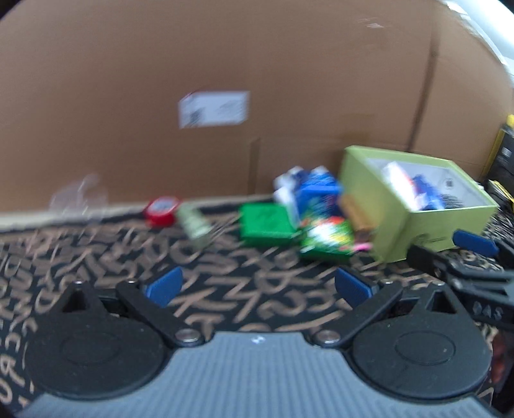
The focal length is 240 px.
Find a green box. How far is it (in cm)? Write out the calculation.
Pixel: (265, 222)
Edges: (240, 225), (291, 225)
Apparent span = 291 - 240 = 51 px
Physical span ~ 6.3 cm
Distance = focal length * physical span / apparent span = 240 * 6.3 / 51 = 29.6 cm
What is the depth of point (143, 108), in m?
0.258
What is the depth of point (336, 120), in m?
0.346
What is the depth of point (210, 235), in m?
0.293
